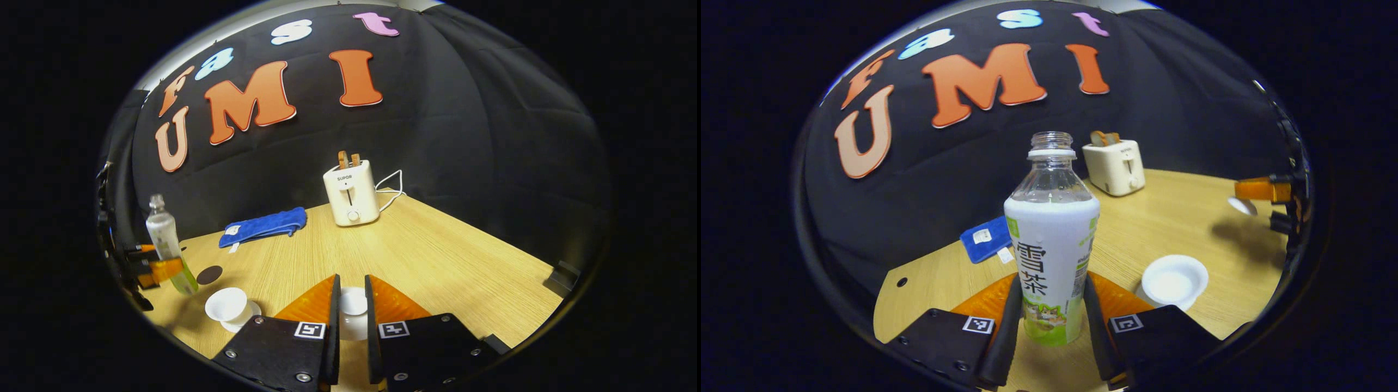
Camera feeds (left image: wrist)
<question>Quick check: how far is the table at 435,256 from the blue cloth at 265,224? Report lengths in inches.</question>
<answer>21.2 inches</answer>
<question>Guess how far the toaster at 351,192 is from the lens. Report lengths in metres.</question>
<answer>0.430 metres</answer>
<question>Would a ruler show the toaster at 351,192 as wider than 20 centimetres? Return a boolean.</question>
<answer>false</answer>
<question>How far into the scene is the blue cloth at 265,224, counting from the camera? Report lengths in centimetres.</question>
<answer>56.5 centimetres</answer>
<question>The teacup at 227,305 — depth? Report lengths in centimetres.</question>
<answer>14.9 centimetres</answer>
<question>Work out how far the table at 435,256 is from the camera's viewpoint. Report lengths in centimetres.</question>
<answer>26.0 centimetres</answer>
